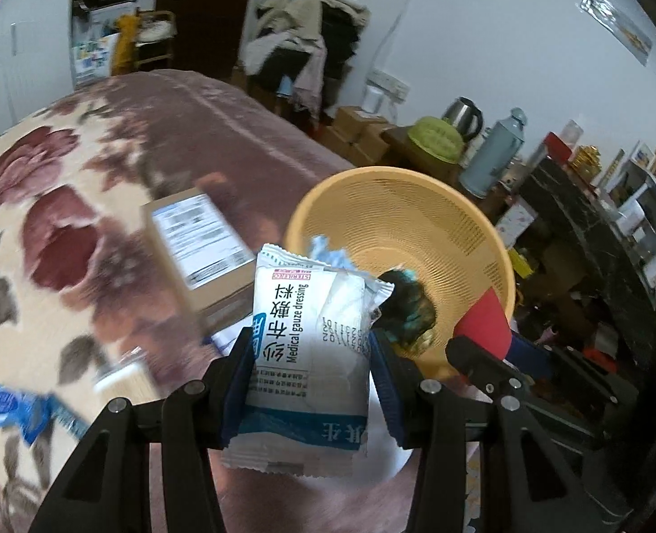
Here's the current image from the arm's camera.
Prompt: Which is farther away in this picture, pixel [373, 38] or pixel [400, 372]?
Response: Pixel [373, 38]

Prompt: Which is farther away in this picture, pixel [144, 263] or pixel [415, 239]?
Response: Pixel [415, 239]

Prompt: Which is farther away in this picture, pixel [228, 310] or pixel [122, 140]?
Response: Pixel [122, 140]

